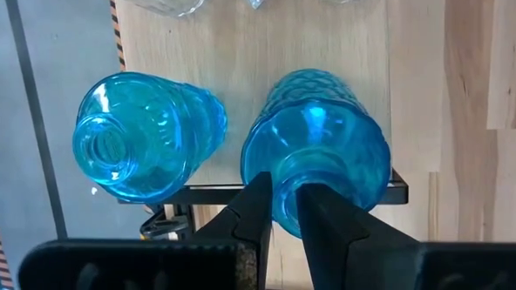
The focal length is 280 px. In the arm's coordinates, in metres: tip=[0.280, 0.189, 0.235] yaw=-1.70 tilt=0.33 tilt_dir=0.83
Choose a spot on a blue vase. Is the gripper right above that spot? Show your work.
Blue vase: at (152, 123)
Where the gripper would land: (287, 184)
Offset right in the picture ≈ -0.069 m
Offset up in the picture ≈ 0.020 m
Picture right, in the arm's axes = (cos(yaw), sin(yaw)) = (cos(-1.70), sin(-1.70)) = (-0.129, -0.992)
Picture up, in the arm's axes = (-sin(yaw), cos(yaw)) = (0.992, -0.129)
Move = offset right × picture right + offset up × picture up = -0.069 × (-0.129, -0.992) + 0.020 × (0.992, -0.129) = (0.029, 0.066) m
Goal = tip + move = (0.280, 0.189) + (0.029, 0.066) = (0.309, 0.255) m
Distance to move = √(0.029² + 0.066²) = 0.072 m
Lined up (within 0.02 m)? 0.072 ≥ 0.02, so no
